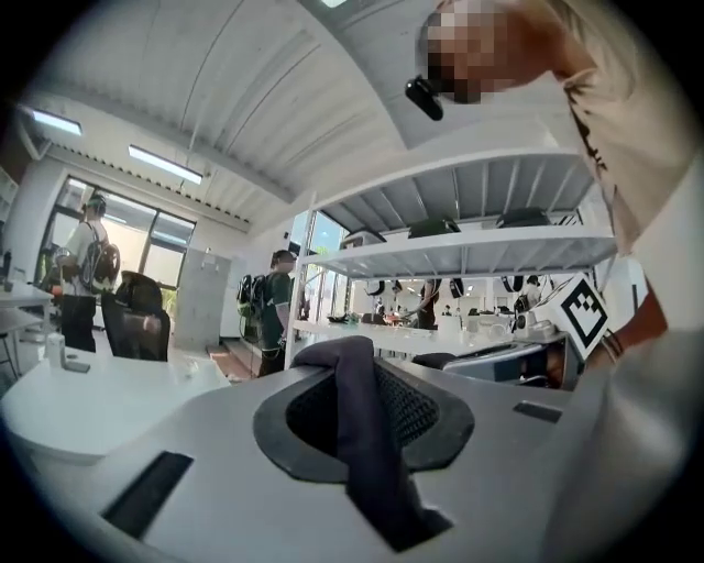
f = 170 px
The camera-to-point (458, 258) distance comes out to 0.8 m.
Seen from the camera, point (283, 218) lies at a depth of 2.9 m.
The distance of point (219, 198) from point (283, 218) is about 1.5 m.
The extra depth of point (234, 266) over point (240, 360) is 1.0 m.
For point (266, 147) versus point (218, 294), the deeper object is point (218, 294).
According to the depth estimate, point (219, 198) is 2.7 m from the camera.
